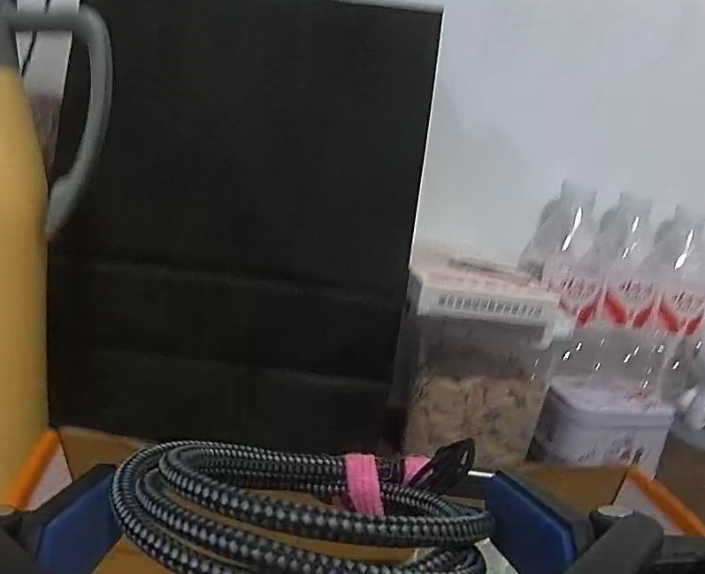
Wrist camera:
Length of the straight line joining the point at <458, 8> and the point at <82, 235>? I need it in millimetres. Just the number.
361
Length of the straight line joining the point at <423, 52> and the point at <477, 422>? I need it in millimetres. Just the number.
264
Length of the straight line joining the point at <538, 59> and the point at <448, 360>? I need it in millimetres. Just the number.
286
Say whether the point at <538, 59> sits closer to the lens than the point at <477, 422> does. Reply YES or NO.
NO
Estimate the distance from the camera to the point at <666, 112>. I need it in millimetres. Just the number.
576
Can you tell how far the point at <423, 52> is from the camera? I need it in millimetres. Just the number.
421
